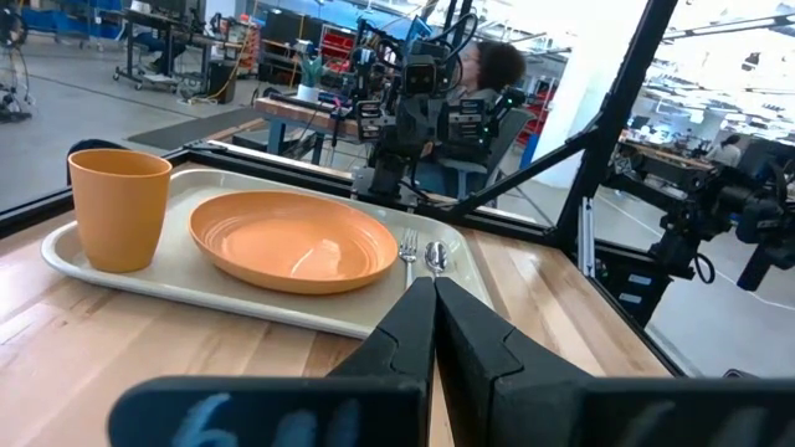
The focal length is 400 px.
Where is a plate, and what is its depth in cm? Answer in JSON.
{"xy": [291, 241], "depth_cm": 52.1}
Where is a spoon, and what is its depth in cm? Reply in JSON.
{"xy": [435, 250], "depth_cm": 60.8}
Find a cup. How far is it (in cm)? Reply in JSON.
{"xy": [119, 178], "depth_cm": 33.0}
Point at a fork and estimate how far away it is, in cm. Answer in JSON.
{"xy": [406, 252], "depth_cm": 58.3}
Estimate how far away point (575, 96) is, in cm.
453.7
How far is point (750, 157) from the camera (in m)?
0.706
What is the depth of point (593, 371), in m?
0.422
